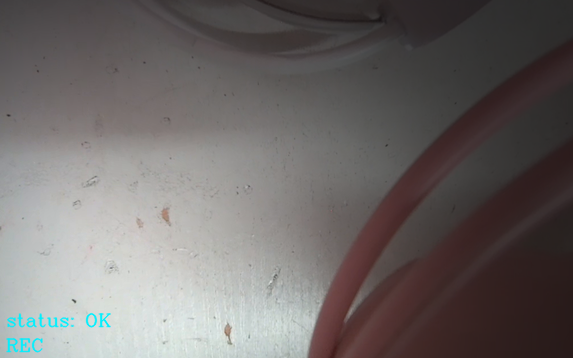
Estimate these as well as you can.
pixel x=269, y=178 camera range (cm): 18.3
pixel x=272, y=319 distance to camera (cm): 19.4
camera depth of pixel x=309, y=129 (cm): 18.0
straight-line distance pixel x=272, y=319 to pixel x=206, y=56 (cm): 12.2
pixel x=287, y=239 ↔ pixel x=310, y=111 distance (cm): 5.9
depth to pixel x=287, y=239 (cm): 18.8
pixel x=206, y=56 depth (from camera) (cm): 17.3
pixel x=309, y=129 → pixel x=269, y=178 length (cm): 2.9
